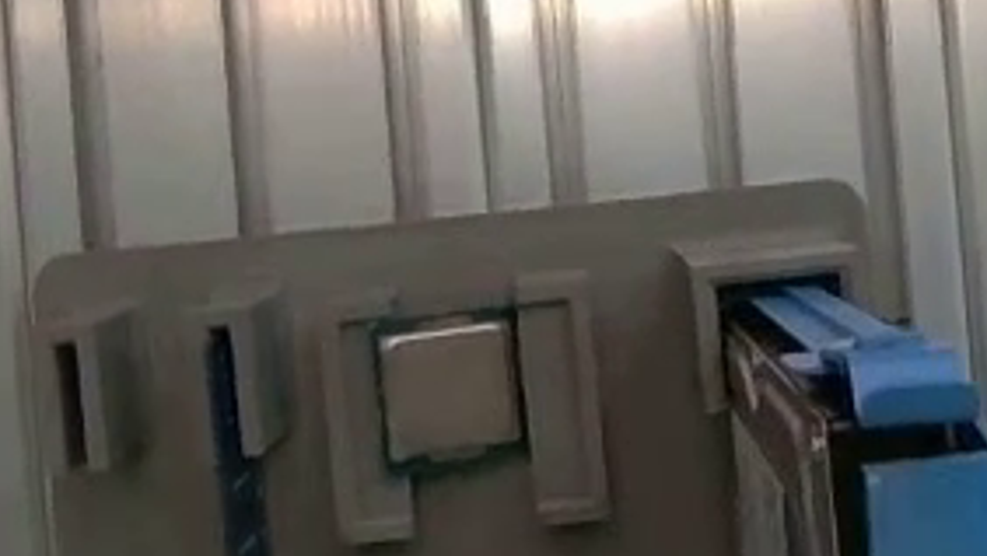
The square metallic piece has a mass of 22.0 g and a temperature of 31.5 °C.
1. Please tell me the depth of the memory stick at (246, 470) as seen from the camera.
0.328 m
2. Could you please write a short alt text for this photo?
A grey holder with slots and a square metallic piece stands in front of a ribbed surface.
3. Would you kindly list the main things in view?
A grey plate with slots and brackets, a square metallic piece, a thin dark strip, a dark module with blue parts, and a ribbed background.
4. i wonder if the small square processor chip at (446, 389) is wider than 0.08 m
No
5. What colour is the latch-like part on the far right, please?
Blue
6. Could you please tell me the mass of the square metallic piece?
22.0 g
